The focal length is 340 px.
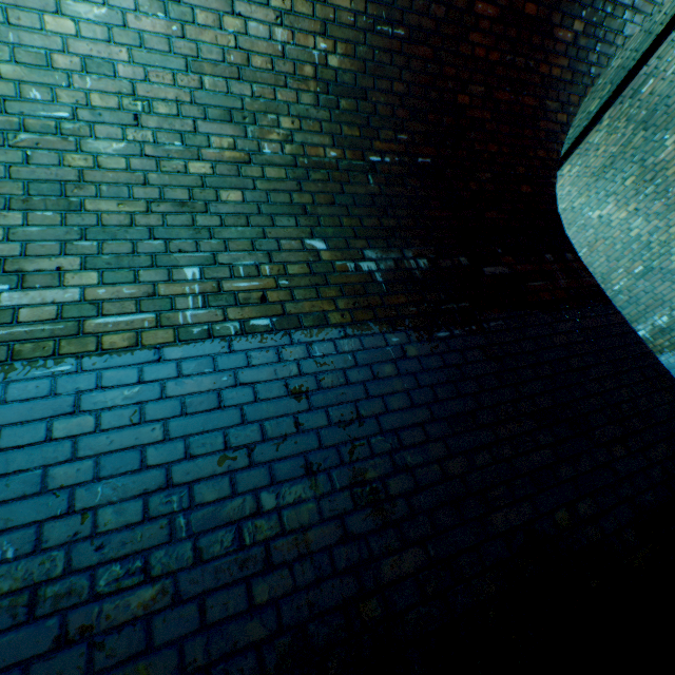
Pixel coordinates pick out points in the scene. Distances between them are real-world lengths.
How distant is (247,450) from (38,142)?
1.98m

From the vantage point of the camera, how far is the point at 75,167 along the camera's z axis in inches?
72.6

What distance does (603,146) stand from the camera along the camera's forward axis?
4.73 meters

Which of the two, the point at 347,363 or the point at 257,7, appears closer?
the point at 347,363

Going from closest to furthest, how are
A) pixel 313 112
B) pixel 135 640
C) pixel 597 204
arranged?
pixel 135 640, pixel 313 112, pixel 597 204

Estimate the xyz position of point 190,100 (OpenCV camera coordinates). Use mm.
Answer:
(-920, -1480, 2109)

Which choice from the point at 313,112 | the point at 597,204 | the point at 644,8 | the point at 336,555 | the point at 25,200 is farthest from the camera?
the point at 597,204

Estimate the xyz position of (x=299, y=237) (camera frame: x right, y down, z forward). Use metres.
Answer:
(-0.25, -0.64, 2.16)

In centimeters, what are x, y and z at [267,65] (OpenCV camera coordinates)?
(-47, -183, 227)

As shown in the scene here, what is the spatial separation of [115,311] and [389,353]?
140cm

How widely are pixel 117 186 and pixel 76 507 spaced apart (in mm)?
1642

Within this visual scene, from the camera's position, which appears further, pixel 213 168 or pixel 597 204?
pixel 597 204

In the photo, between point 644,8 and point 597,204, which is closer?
point 644,8

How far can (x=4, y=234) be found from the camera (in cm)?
163

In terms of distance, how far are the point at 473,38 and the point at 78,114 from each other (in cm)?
300

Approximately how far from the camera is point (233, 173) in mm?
2158

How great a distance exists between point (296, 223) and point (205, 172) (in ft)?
2.07

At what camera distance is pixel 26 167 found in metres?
1.76

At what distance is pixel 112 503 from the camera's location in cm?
122

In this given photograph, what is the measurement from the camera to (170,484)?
1300 mm

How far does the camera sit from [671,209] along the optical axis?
17.7 ft

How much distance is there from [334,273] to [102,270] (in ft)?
4.05

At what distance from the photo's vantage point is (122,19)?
1.94 meters
